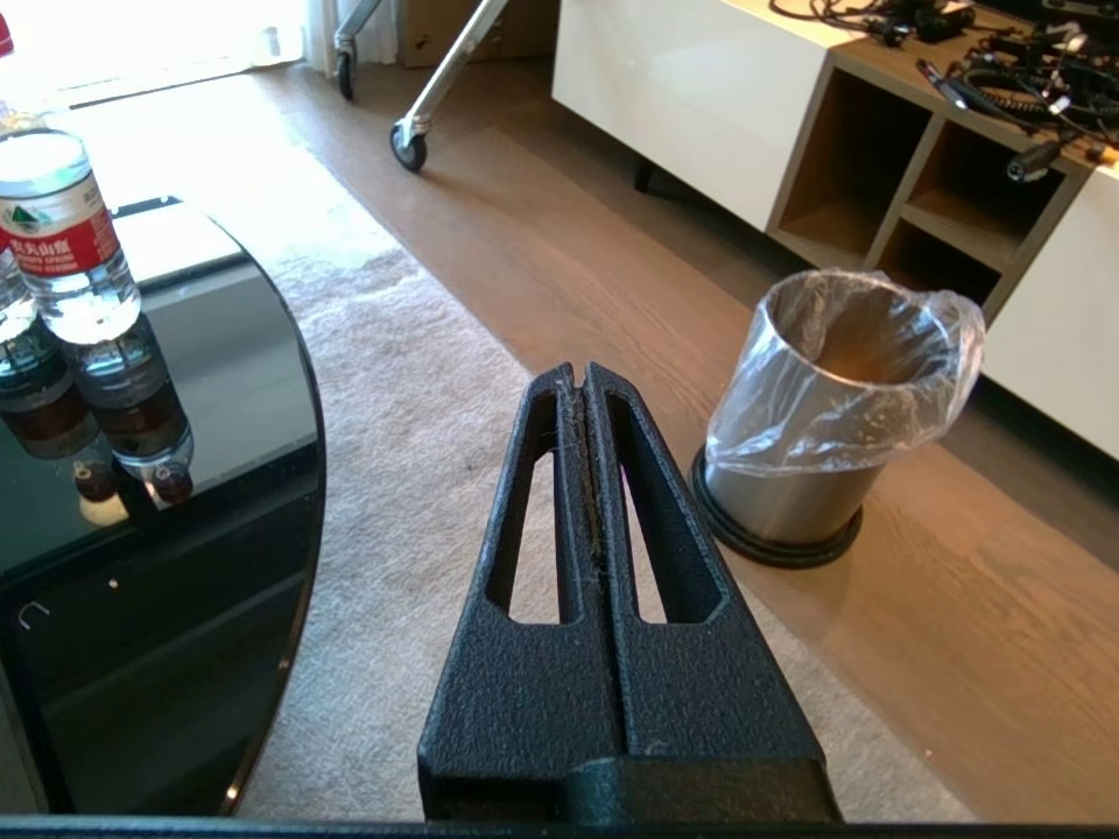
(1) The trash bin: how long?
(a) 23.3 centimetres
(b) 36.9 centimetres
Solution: b
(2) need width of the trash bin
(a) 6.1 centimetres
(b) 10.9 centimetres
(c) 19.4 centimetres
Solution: c
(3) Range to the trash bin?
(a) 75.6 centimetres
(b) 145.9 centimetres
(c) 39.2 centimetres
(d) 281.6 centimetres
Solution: a
